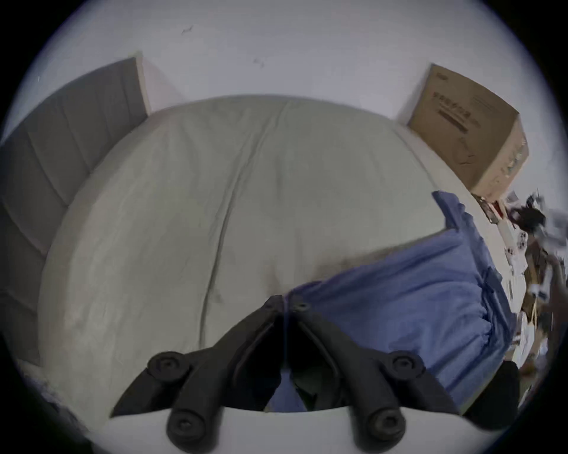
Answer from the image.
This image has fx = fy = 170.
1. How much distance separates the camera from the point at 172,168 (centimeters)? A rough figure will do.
27 cm
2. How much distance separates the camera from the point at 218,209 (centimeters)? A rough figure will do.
23 cm
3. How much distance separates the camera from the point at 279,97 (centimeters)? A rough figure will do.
61 cm
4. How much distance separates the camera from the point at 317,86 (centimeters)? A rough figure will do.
61 cm
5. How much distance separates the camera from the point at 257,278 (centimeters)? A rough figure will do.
18 cm
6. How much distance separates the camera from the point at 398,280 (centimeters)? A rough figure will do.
19 cm
